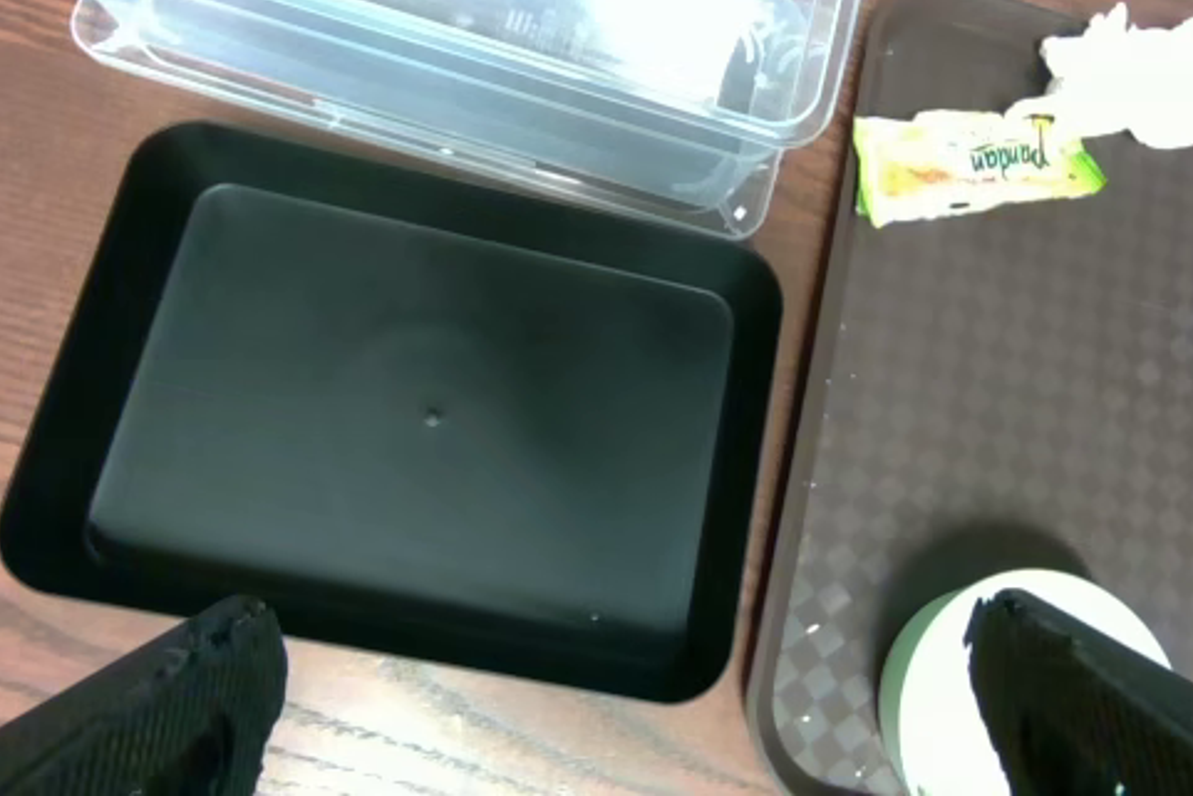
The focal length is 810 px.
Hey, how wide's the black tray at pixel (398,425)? 194 millimeters.
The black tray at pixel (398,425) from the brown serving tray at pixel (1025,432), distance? 290 millimeters.
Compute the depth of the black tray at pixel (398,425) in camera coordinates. 342 millimeters.
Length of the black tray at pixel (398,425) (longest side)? 276 millimeters.
